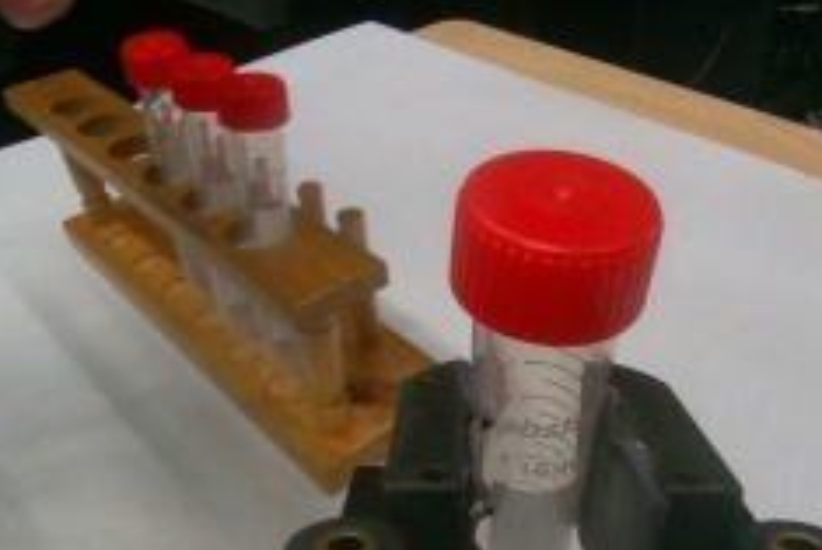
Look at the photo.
The estimated width of the red cap near (554,211) is 0.017 metres.
In this image, the depth of the red cap near (554,211) is roughly 0.062 metres.
